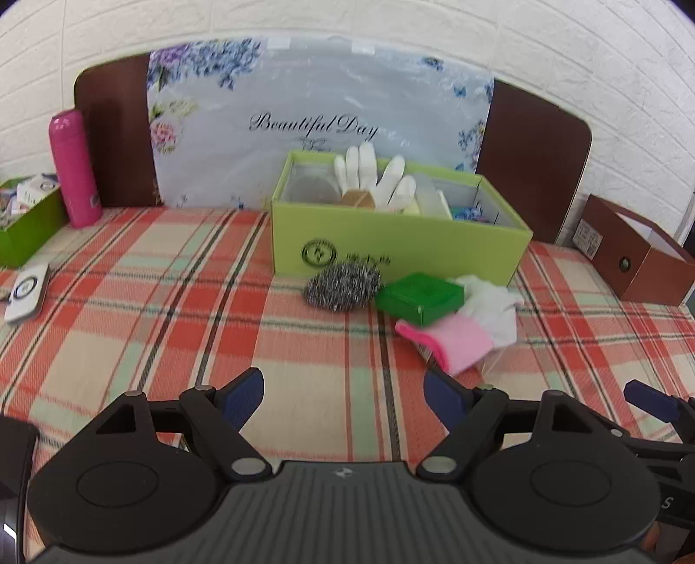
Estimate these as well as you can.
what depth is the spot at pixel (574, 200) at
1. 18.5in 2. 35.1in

1

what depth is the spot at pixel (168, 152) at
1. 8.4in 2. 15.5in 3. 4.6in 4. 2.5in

2

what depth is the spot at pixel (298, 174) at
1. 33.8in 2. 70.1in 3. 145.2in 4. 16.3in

4

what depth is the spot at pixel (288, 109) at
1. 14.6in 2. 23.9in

1

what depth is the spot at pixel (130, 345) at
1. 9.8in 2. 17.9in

1

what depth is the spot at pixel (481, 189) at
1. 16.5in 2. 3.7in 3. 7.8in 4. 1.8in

1

